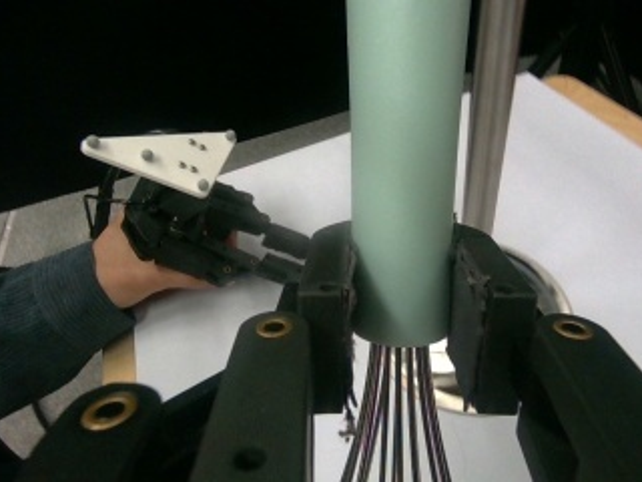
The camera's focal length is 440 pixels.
Does the camera see the mint-green handle seen at (406,151) from a shorter distance than pixel (330,219)?
1. Yes 2. No
Answer: 1
Does the camera see pixel (428,332) from a shorter distance than pixel (41,181)?
1. No 2. Yes
Answer: 2
Does the camera see pixel (205,89) from a shorter distance than pixel (71,284)?
1. Yes 2. No
Answer: 2
Where along the depth axis is pixel (173,77), counting from the camera?
1. 5.635 m 2. 1.179 m 3. 2.578 m
Answer: 2
